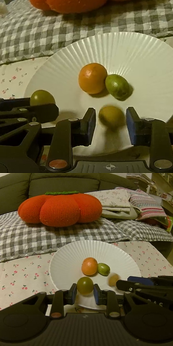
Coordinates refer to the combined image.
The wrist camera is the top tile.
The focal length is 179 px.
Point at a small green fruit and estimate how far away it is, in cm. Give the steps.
Location: (117, 86)
Endpoints: (107, 76), (128, 97)
Size in pixels = √((128 − 107)² + (97 − 76)²) = 30 px
Physical size ≈ 3.9 cm
Depth = focal length × physical size ÷ size in pixels = 179 × 3.9 ÷ 30 = 23.3 cm
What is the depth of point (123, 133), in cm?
16.2
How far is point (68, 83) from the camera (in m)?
0.259
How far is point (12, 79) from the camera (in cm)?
33.4
